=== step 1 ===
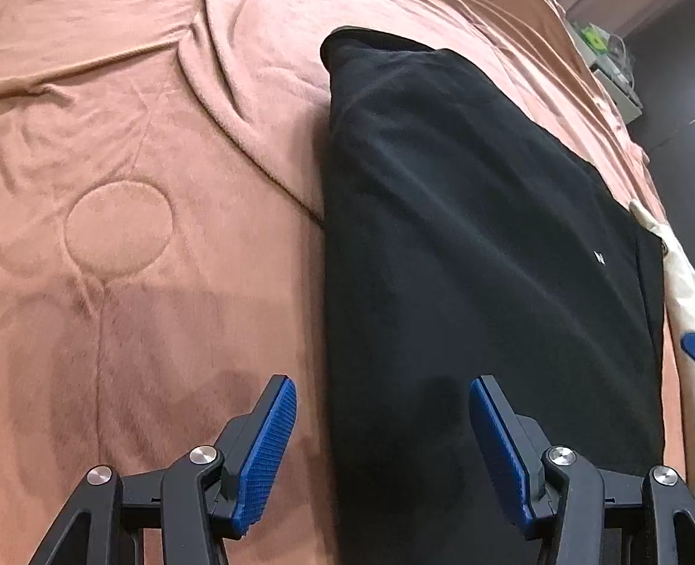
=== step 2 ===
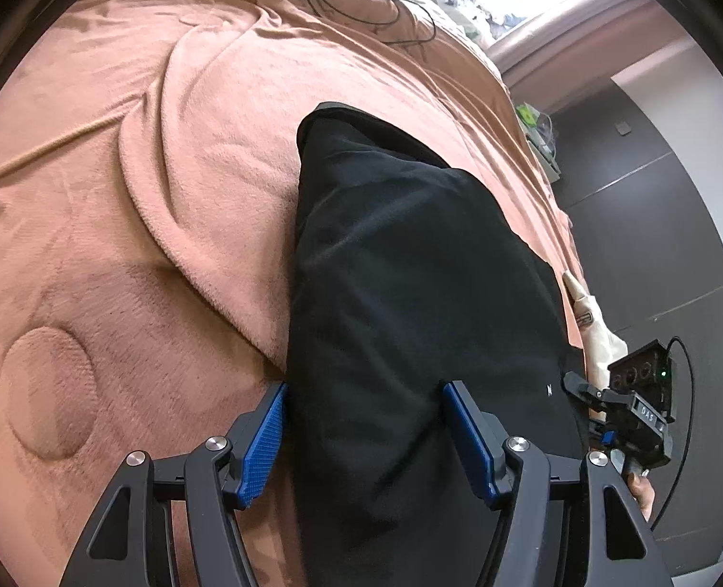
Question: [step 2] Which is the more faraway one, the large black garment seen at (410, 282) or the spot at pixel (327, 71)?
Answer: the spot at pixel (327, 71)

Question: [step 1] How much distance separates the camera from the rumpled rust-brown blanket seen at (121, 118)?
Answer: about 17.3 centimetres

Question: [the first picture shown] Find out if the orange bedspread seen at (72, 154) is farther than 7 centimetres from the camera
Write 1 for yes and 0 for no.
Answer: 1

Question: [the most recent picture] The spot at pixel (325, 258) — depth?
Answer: about 11.9 centimetres

